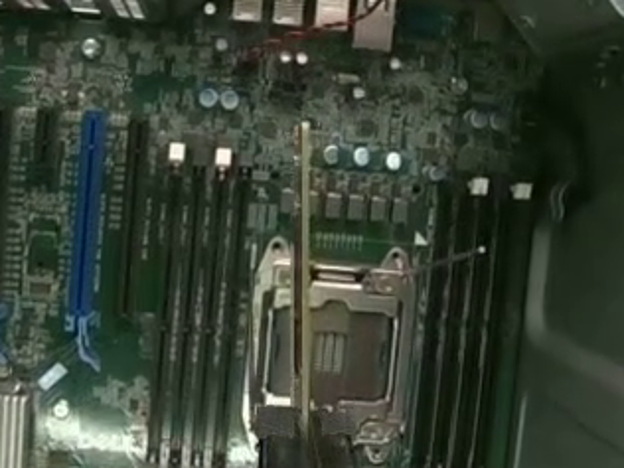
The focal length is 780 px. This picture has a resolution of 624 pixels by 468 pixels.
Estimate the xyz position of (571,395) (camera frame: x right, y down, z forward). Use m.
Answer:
(0.108, 0.067, 0.336)

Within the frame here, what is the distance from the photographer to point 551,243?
369mm

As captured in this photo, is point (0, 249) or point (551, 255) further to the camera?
point (551, 255)

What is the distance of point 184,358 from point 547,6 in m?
0.214

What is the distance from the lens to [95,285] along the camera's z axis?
1.150 feet

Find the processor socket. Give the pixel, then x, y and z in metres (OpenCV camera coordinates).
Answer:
(354, 342), at (0.019, 0.050, 0.368)

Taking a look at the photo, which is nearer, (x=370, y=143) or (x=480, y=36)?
(x=480, y=36)

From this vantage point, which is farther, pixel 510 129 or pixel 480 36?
pixel 510 129

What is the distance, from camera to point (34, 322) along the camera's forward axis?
35.0cm

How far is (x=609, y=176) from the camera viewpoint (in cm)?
32.1

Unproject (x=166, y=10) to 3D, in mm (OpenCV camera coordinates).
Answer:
(-63, -97, 329)

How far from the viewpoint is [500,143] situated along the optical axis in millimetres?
371

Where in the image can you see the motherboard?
(42, 287)

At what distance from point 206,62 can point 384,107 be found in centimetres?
8.5

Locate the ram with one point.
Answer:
(303, 287)

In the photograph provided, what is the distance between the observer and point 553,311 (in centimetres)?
36.3

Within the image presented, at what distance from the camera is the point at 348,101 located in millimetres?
360

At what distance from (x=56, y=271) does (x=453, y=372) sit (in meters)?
0.191

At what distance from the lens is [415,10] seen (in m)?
0.354

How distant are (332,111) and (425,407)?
146mm
